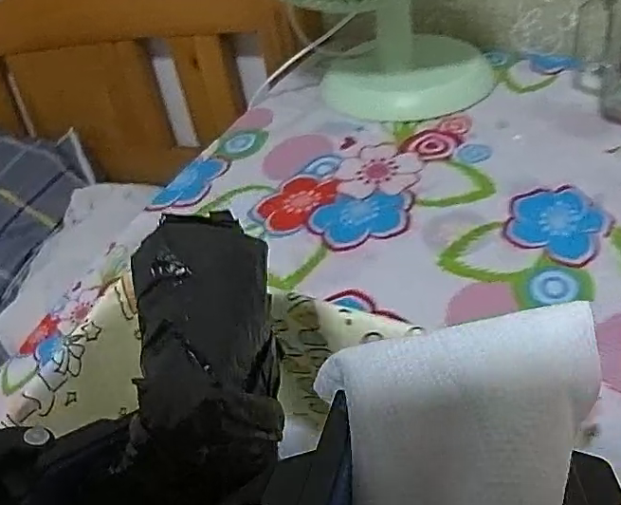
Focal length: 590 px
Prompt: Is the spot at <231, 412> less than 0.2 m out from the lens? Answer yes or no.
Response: yes

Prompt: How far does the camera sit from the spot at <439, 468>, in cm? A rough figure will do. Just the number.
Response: 8

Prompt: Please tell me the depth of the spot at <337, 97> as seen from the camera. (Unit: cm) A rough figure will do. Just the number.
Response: 55

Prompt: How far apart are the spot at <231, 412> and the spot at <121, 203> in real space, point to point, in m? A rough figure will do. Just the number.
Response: 0.56

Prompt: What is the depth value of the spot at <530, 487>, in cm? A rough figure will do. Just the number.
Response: 8

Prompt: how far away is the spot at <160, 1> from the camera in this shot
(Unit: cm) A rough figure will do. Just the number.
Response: 73

